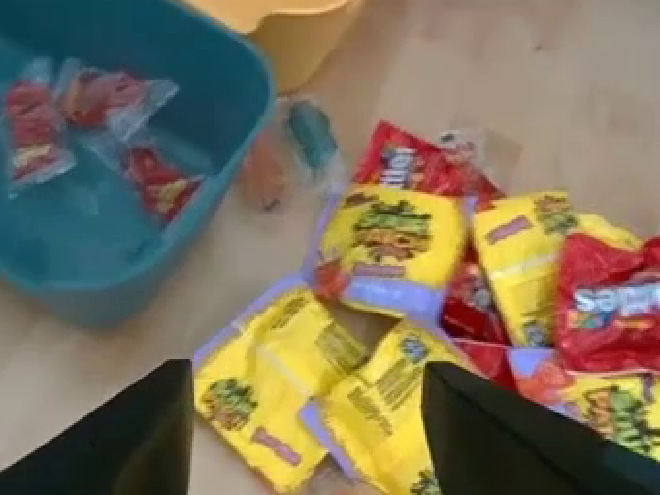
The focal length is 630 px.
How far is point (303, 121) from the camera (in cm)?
35.5
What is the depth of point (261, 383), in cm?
28.3
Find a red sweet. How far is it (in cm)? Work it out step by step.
Position in the image: (626, 330)
Edge pixels: (632, 370), (635, 250)
Span in the image = sqrt((635 - 632)^2 + (370 - 250)^2) = 120 px
True span: about 5.8 cm
Distance from the camera = focal length * true span / span in the image = 630 * 5.8 / 120 = 30.4 cm
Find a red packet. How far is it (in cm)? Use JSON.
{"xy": [167, 187], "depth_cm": 31.9}
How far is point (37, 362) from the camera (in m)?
0.28
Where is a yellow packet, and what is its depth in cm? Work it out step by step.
Position in the image: (284, 352)
Edge pixels: (226, 438), (345, 330)
Span in the image = sqrt((345 - 226)^2 + (438 - 330)^2) = 161 px
True span: about 7.5 cm
Distance from the camera = focal length * true span / span in the image = 630 * 7.5 / 161 = 29.3 cm
